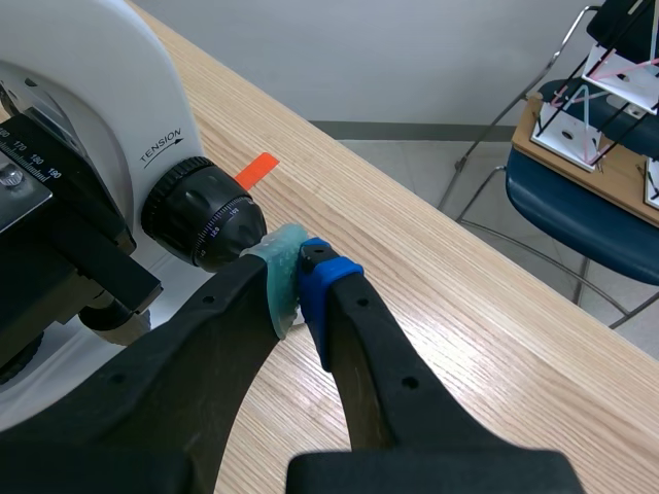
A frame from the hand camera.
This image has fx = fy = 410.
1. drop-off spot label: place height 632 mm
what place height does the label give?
The label gives a place height of 632 mm.
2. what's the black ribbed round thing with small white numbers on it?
an adjustment knob
3. If you stretched a string from the blue chair at 577,197 straight to the surface at 116,23, how long would it be?
39.4 inches
4. How much distance separates the camera from the blue chair at 577,197?
36.2 inches
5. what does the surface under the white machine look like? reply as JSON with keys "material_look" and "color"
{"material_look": "wood grain", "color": "light tan"}
6. depth check: the surface at 582,265 beyond the surface at 198,282?
yes
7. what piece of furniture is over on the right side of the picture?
It's a chair with metal legs.
